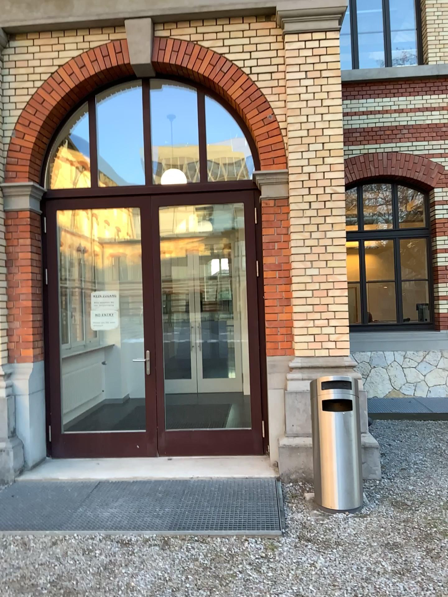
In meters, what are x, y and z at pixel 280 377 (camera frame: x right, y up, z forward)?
(0.54, -0.81, 4.72)

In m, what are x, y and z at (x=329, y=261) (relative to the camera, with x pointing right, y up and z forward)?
(1.00, 0.29, 4.70)

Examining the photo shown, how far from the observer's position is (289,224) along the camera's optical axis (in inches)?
187

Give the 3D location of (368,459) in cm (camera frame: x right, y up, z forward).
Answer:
(136, -156, 464)

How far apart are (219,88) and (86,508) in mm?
4021

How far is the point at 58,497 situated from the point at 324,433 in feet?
7.37

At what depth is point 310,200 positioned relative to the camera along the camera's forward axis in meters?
4.72

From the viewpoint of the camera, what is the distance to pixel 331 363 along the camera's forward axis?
4594 millimetres

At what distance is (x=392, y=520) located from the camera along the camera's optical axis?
3.63 meters

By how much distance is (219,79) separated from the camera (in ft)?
16.2

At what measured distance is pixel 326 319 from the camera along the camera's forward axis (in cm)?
469

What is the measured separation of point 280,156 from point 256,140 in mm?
315

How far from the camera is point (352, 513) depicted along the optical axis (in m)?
3.76

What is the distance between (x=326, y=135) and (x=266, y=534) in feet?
11.4

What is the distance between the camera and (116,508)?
3885 millimetres

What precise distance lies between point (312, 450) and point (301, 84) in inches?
135

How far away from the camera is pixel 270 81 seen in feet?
16.0
